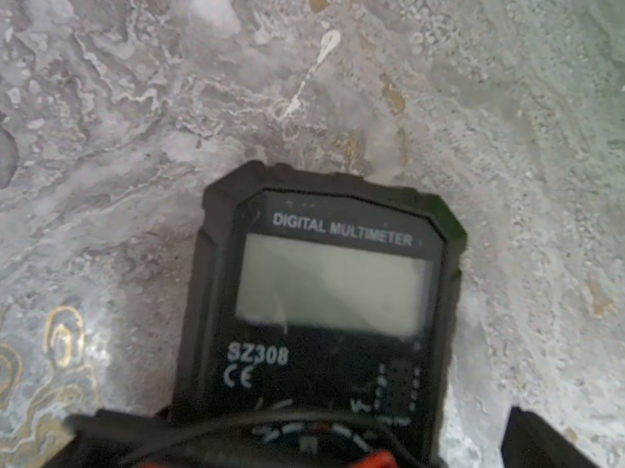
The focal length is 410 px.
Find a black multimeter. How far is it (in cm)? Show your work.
Pixel: (326, 267)
Endpoints: (189, 288), (452, 327)
Apparent span = sqrt((452 - 189)^2 + (327 - 288)^2) = 266 px
Real span ≈ 6.0 cm
Depth = focal length * real span / apparent span = 410 * 6.0 / 266 = 9.2 cm
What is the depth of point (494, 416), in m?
0.133
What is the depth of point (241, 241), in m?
0.086
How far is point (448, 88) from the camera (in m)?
0.122
